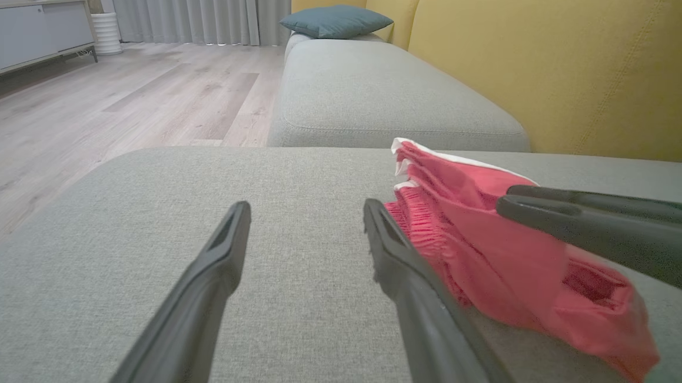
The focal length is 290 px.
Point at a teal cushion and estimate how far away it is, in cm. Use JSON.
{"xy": [338, 22], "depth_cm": 148.6}
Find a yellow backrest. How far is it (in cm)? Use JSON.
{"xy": [552, 32], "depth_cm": 59.2}
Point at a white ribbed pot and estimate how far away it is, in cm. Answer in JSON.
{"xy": [105, 19], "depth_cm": 261.9}
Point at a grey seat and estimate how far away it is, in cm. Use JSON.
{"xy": [364, 96], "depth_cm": 65.1}
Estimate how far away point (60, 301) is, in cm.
20.1
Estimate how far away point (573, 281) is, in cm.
15.1
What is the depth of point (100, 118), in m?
1.44
